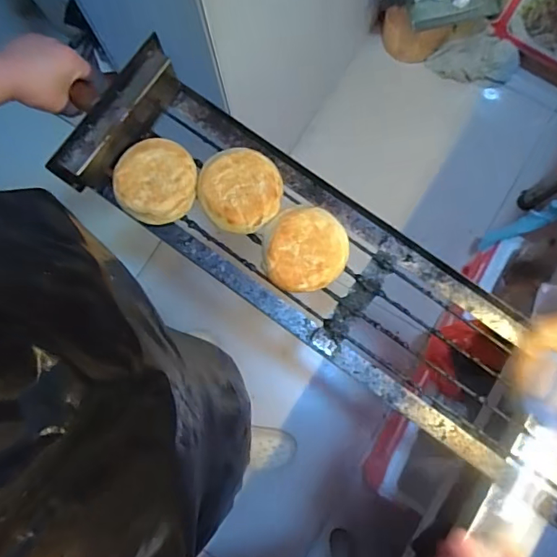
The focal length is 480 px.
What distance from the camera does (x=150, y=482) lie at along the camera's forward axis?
29.0 centimetres

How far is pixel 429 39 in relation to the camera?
1476 millimetres

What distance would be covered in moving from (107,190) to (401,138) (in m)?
1.297

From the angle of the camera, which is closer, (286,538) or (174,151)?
(174,151)

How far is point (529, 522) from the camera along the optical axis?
55.5 cm

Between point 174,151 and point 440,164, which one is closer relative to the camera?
point 174,151

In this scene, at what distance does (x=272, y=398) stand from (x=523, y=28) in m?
1.329

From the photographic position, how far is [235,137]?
2.027 feet

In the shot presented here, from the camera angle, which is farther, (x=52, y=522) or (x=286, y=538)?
(x=286, y=538)

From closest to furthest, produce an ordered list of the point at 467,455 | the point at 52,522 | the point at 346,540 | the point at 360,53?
the point at 52,522
the point at 467,455
the point at 346,540
the point at 360,53

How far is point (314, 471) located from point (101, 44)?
121.0 centimetres

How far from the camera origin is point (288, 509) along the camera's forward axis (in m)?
1.376

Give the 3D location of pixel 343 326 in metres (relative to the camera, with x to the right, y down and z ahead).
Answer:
(0.078, 0.058, 0.582)

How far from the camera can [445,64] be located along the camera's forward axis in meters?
1.544

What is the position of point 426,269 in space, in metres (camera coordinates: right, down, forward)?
(0.181, -0.011, 0.591)

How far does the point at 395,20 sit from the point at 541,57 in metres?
0.485

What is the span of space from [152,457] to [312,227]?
1.099ft

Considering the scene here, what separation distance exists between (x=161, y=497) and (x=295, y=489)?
1188mm

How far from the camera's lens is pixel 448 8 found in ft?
4.251

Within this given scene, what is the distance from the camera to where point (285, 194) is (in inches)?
23.74

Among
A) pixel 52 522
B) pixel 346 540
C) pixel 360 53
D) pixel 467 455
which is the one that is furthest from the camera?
pixel 360 53

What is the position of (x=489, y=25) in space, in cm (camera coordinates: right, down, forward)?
(63.7, -76.5, 146.2)

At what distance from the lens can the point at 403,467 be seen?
109.5 cm
